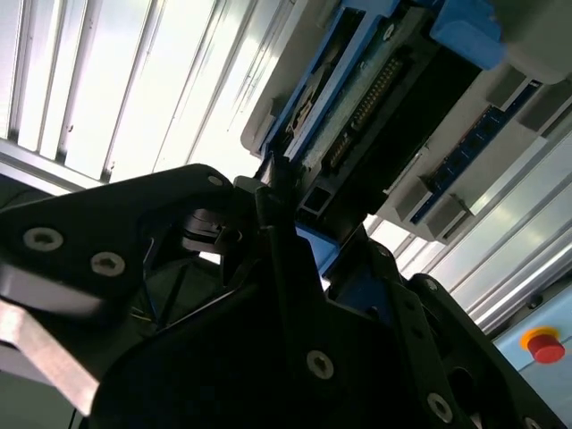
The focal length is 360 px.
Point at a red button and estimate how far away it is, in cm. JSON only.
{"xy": [547, 350], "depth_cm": 34.5}
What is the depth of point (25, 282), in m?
0.060
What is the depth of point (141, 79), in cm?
27.5
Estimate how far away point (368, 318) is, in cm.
9.0
